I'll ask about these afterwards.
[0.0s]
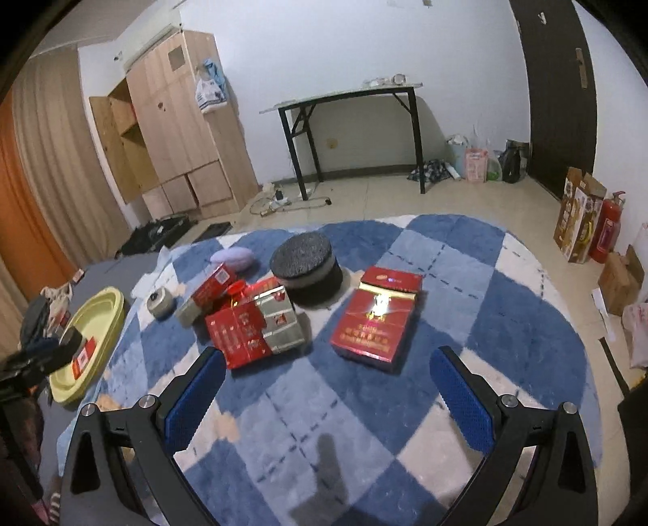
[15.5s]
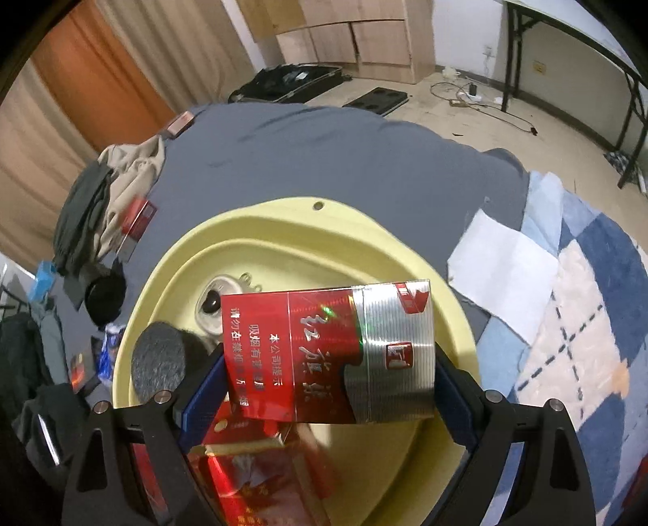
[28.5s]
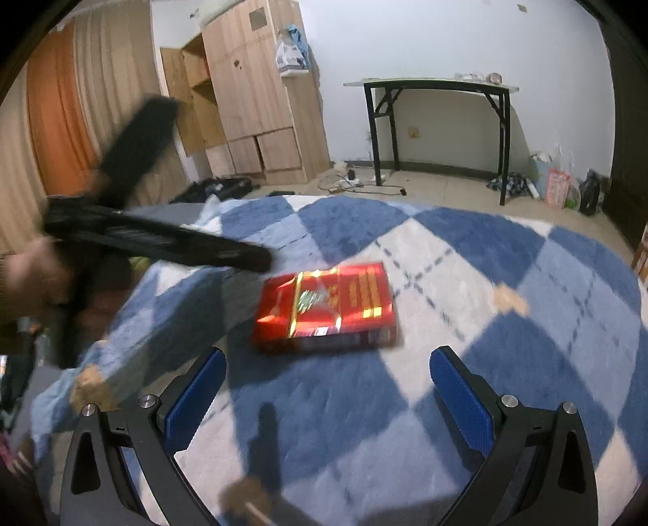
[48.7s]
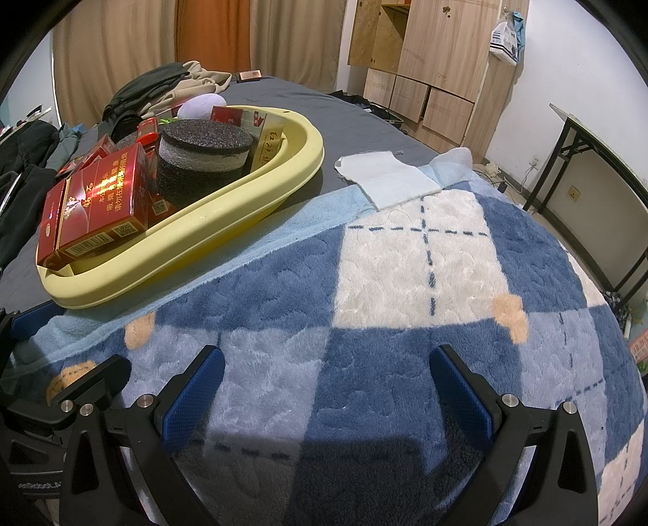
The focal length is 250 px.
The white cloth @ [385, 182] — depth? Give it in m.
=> 0.30 metres.
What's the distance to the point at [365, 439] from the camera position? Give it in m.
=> 0.13 metres.
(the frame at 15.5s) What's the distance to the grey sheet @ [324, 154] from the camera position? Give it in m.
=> 0.36 metres.
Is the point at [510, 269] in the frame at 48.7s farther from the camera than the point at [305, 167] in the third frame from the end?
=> No.
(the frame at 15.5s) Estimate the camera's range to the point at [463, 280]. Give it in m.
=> 0.24 metres.
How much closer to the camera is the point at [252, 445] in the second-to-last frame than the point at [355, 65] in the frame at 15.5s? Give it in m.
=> 1.22 metres.
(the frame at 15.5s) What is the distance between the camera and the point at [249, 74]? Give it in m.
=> 1.41 metres.
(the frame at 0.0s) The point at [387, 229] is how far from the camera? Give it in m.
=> 0.39 metres.
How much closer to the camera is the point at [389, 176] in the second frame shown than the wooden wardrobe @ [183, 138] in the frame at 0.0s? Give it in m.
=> 1.30 metres.
